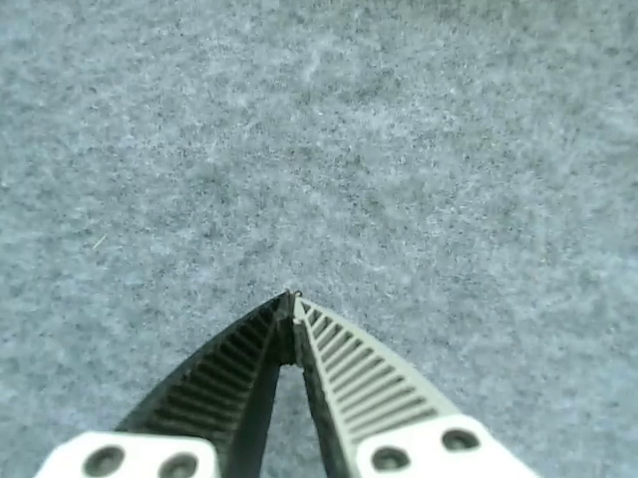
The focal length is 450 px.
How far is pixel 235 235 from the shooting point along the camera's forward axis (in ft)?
0.460

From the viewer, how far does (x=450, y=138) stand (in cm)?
14.3

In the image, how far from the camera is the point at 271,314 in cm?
11.9

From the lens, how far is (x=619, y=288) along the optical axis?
5.48 inches

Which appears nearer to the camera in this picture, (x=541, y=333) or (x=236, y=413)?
(x=236, y=413)

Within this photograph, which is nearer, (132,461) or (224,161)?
(132,461)

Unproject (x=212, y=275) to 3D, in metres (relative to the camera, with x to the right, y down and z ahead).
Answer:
(-0.033, 0.011, 0.139)

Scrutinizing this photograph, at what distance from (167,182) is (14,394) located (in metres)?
0.079

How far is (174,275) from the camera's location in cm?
13.9

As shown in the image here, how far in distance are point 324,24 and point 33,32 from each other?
9.5 cm

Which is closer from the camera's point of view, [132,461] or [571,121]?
[132,461]

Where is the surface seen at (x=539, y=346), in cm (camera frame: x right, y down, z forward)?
(6.7, 3.3, 13.7)

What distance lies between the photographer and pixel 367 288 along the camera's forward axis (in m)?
0.139

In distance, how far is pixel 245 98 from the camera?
0.144 meters

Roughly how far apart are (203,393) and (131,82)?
0.106 metres

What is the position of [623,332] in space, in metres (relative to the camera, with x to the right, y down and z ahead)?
(0.093, 0.029, 0.138)

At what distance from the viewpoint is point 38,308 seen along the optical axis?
0.138 meters

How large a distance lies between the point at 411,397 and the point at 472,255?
6.8 cm

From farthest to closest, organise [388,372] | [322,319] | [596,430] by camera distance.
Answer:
[596,430]
[322,319]
[388,372]

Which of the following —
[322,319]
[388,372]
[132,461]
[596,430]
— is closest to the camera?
[132,461]

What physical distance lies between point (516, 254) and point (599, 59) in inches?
2.77

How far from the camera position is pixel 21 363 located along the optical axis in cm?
13.7

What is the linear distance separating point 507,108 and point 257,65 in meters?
0.081
